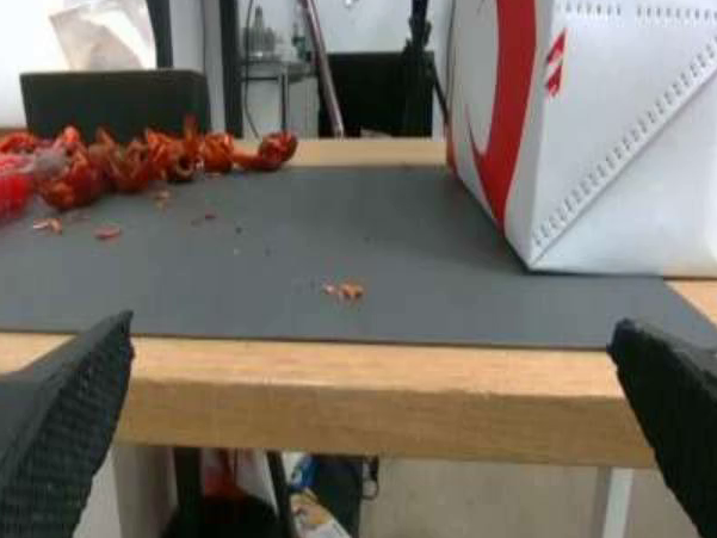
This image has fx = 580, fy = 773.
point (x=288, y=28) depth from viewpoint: 278 centimeters
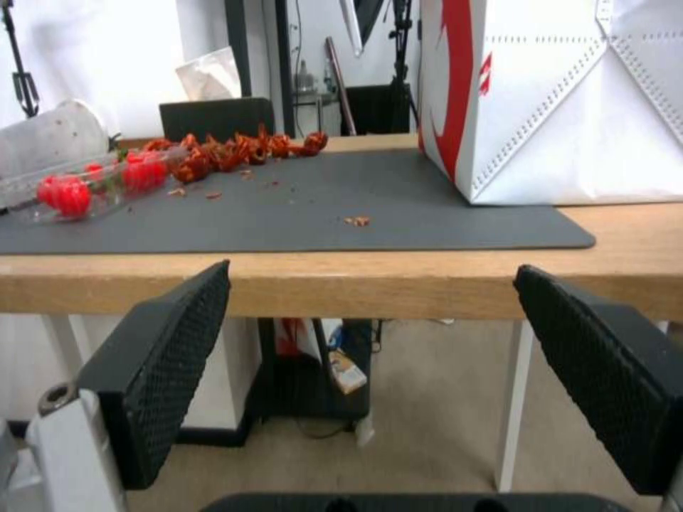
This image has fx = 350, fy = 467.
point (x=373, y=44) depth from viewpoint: 261 centimeters
